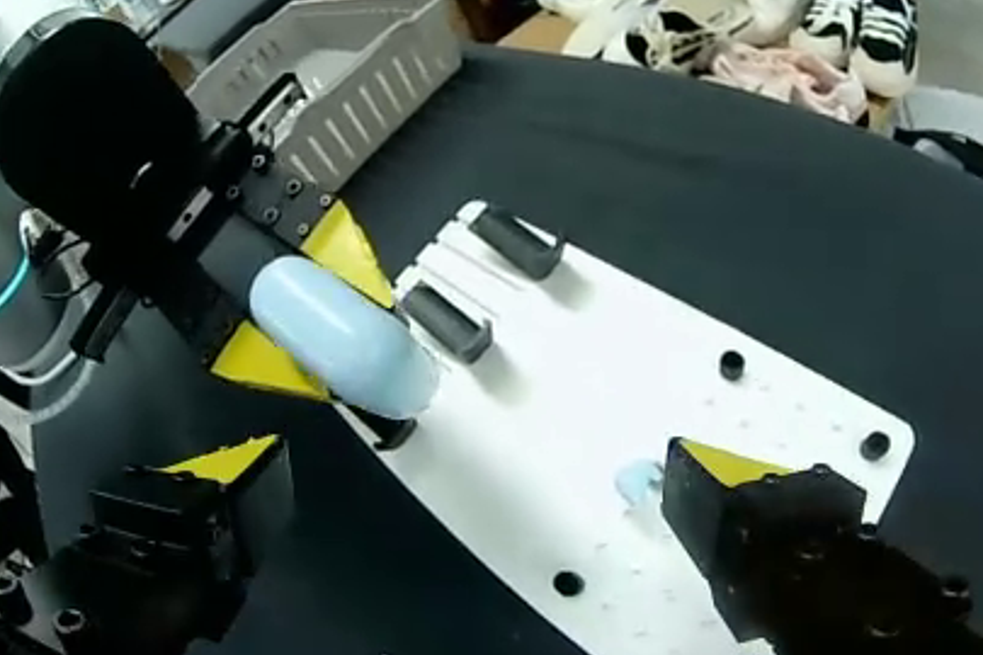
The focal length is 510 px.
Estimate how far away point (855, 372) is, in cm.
19.1
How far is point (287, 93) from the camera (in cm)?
18.6
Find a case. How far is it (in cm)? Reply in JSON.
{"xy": [341, 335], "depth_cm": 11.8}
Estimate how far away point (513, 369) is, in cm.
26.0
